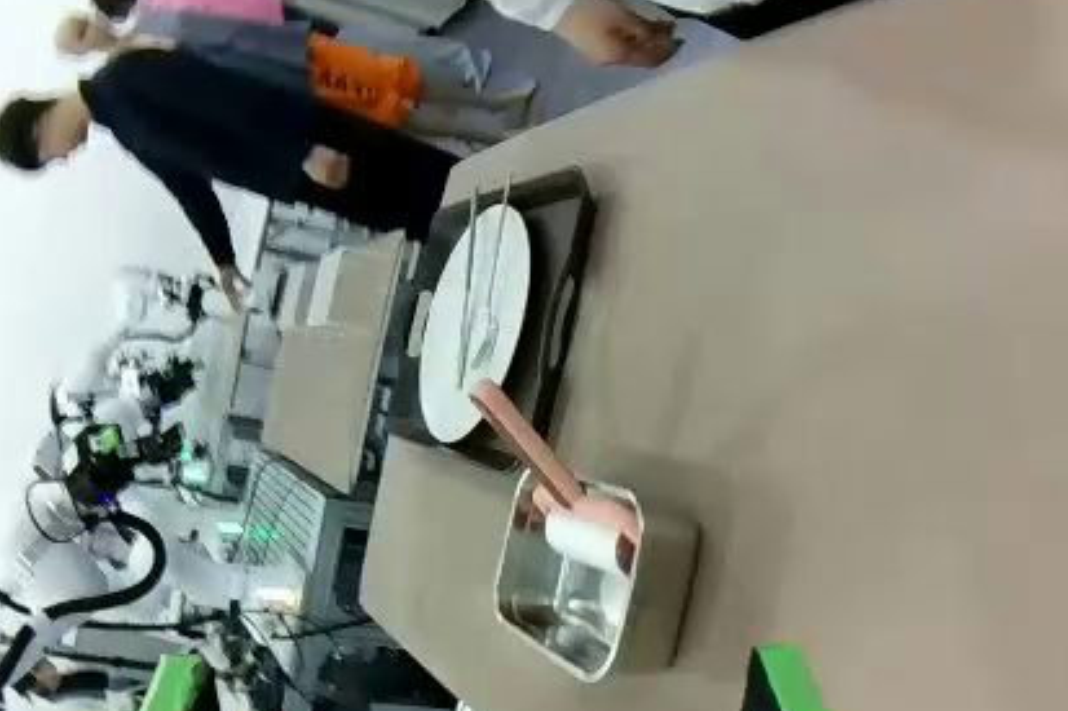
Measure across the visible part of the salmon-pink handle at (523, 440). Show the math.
Actual size ~ 10.6 cm
Edge pixels: (476, 383), (575, 503)
Size in the image = sqrt((575 - 476)**2 + (503 - 383)**2) = 156 px
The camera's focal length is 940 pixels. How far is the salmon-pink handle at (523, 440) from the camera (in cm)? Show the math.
Distance from the camera = focal length * actual size / size in the image = 940 * 10.6 / 156 = 63.9 cm
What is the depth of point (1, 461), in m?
4.366
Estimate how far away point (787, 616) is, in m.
0.521
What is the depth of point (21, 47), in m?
4.224
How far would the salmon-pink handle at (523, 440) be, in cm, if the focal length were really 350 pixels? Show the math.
Distance from the camera = focal length * actual size / size in the image = 350 * 10.6 / 156 = 23.8 cm
